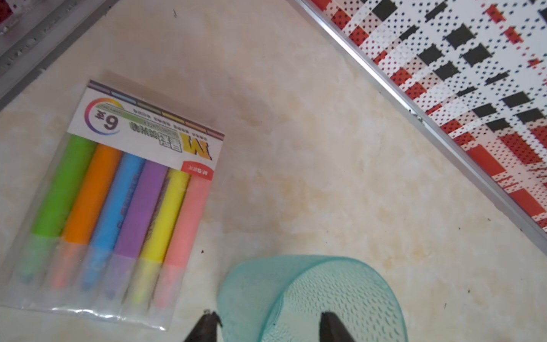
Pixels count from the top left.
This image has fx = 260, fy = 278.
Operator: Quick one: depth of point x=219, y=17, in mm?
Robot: The distance between the lens and point x=219, y=17 is 248 millimeters.
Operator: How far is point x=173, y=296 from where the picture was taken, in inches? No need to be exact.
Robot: The distance between the lens and point x=173, y=296 is 7 inches.
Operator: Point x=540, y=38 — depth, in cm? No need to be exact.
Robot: The depth of point x=540, y=38 is 26 centimeters.
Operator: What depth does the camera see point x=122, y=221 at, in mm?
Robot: The depth of point x=122, y=221 is 168 millimeters.
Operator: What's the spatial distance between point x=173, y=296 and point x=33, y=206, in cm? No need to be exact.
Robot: The estimated distance from point x=33, y=206 to point x=173, y=296 is 10 centimeters.
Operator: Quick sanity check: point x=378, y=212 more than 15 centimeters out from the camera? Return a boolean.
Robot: True
